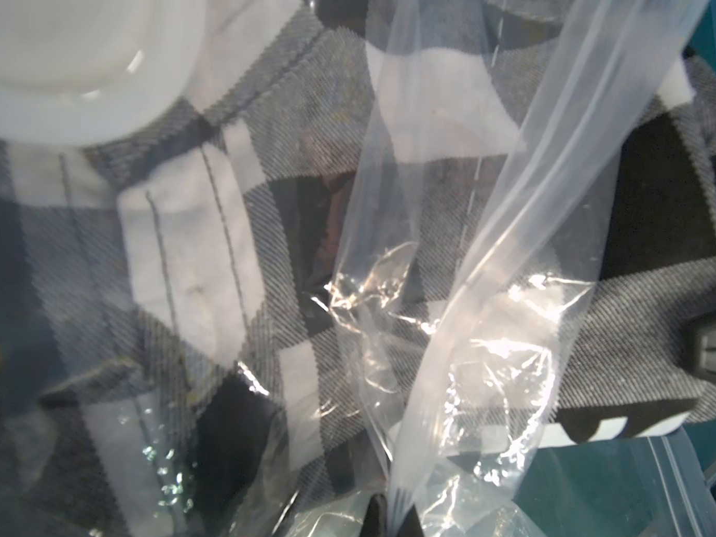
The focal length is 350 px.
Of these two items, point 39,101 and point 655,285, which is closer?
point 39,101

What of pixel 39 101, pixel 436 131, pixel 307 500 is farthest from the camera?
pixel 307 500

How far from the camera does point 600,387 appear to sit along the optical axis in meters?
0.11

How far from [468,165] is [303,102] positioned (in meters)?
0.05

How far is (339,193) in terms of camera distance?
0.10 metres

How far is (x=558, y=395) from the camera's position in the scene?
0.370 ft

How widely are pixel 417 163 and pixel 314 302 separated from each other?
0.160ft

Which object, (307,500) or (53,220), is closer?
(53,220)

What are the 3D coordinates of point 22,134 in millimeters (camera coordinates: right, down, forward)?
(-69, -26, 80)

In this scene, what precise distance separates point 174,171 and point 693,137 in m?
0.15

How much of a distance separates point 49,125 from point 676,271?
0.553ft

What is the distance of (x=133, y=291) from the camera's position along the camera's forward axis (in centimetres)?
8.6

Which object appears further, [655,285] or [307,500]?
[307,500]

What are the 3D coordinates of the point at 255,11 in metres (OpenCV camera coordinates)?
(-0.026, -0.063, 0.096)

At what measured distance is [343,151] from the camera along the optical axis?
0.10 meters

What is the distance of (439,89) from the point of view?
103mm

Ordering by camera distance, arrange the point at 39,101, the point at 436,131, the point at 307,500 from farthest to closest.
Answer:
1. the point at 307,500
2. the point at 436,131
3. the point at 39,101

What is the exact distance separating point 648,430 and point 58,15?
199 mm

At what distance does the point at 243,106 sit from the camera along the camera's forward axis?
0.10 meters

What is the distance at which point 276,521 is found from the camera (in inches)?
4.89

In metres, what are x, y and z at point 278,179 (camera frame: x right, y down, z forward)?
(-0.021, -0.023, 0.098)

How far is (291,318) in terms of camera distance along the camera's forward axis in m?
0.11

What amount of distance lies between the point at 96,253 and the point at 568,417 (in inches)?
5.73
